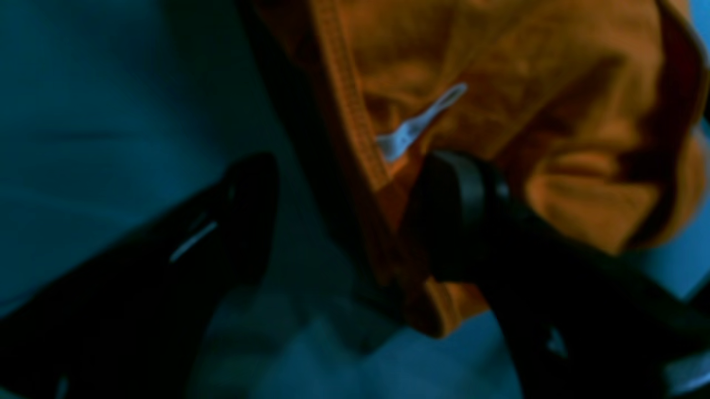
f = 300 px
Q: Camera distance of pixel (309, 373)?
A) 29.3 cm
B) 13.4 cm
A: B
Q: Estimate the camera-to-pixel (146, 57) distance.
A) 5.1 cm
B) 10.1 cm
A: B
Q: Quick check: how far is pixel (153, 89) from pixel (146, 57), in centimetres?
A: 1.0 cm
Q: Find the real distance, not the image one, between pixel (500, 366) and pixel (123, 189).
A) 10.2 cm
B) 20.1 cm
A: B
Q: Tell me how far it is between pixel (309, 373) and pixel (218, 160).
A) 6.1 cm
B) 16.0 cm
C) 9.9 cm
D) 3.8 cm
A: C
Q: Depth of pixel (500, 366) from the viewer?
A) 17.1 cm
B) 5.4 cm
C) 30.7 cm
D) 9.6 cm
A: A
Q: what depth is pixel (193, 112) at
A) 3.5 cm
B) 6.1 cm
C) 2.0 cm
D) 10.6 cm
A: D
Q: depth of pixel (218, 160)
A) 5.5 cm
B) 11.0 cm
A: B
